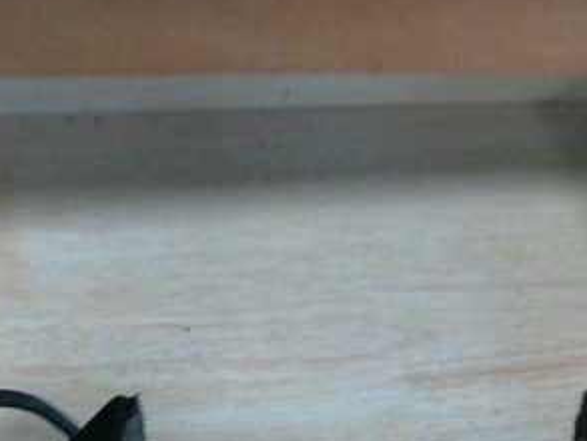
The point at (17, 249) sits 284mm from the camera.
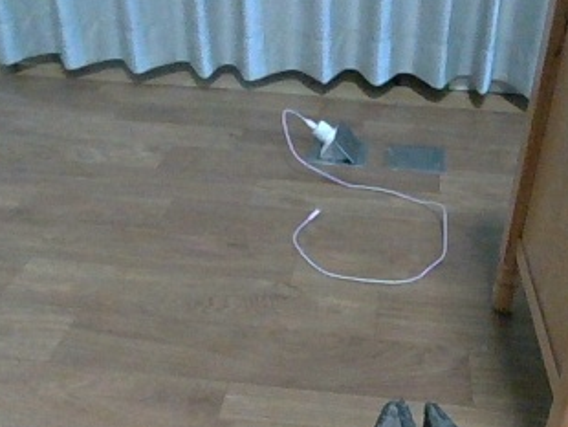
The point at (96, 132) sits 1573mm from the camera.
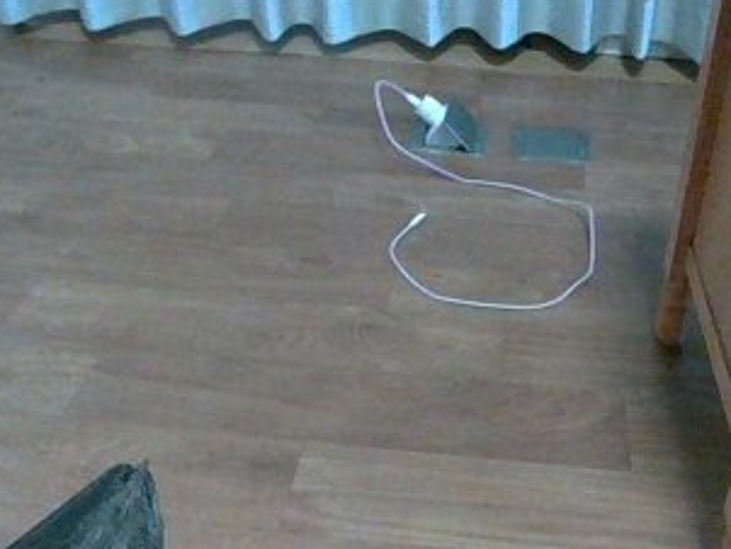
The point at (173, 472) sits 878mm from the camera.
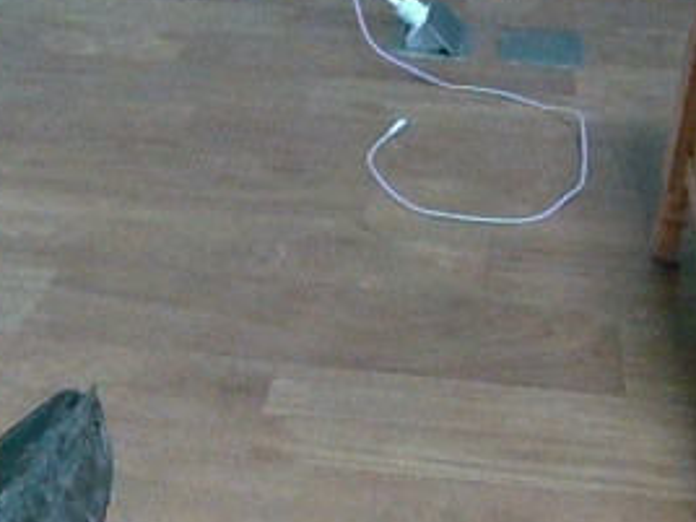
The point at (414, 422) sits 856mm from the camera.
